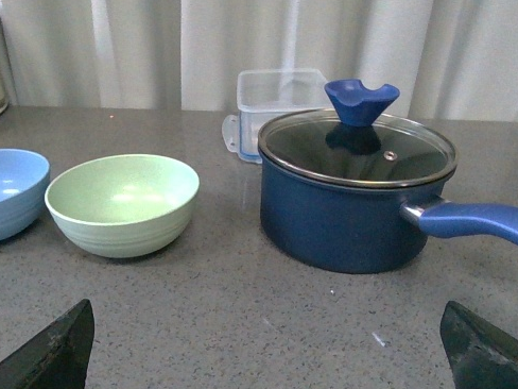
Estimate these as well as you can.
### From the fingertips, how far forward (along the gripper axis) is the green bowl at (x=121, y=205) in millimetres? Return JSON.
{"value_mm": 297}

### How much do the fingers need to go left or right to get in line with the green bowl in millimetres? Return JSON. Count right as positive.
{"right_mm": -112}

